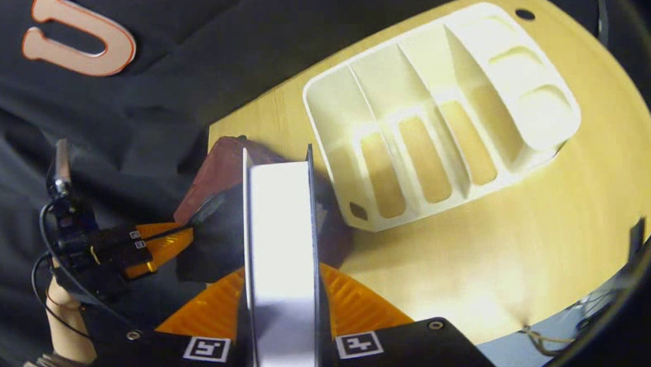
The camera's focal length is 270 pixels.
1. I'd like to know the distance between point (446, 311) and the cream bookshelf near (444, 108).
39.7 cm.
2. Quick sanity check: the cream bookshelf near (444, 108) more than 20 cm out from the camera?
Yes.
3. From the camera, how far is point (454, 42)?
30.5 cm.
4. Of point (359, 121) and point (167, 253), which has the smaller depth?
Point (167, 253).
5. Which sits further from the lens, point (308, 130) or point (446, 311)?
Point (308, 130).
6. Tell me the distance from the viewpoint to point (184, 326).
8.1 cm.
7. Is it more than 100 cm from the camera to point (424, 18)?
No.
